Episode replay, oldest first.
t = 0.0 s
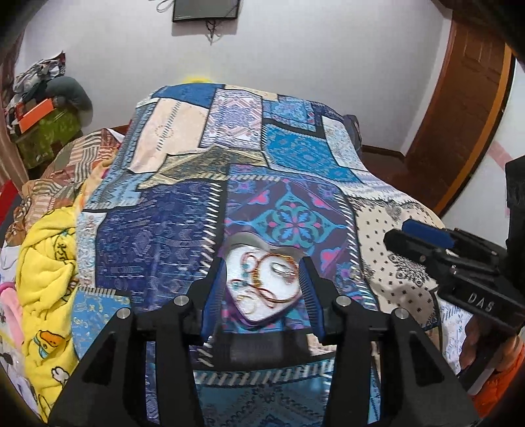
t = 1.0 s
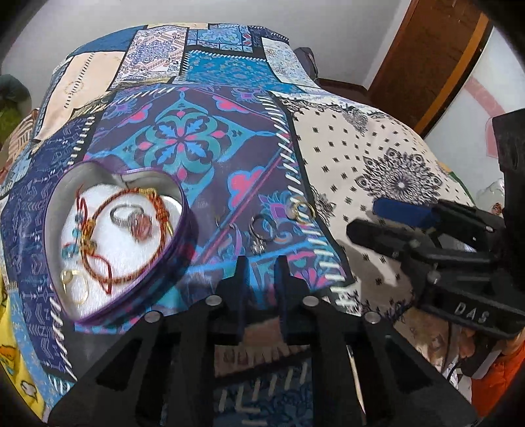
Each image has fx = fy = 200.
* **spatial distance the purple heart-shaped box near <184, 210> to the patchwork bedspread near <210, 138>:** 3.1 inches
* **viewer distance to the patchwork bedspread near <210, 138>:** 6.0 inches
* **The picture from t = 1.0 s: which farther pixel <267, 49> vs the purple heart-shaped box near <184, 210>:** pixel <267, 49>
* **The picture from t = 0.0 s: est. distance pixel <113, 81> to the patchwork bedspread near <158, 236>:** 57.9 inches
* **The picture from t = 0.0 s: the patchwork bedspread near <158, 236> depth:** 8.8 inches
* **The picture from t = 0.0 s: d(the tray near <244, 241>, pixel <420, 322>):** 10.9 inches
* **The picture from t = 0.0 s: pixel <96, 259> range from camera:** 8.8 inches
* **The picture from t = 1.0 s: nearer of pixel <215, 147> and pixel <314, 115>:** pixel <215, 147>
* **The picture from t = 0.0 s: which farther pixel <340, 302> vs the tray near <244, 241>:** the tray near <244, 241>
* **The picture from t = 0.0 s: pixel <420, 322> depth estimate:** 7.4 inches
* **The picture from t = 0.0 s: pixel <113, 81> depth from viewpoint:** 34.9 inches
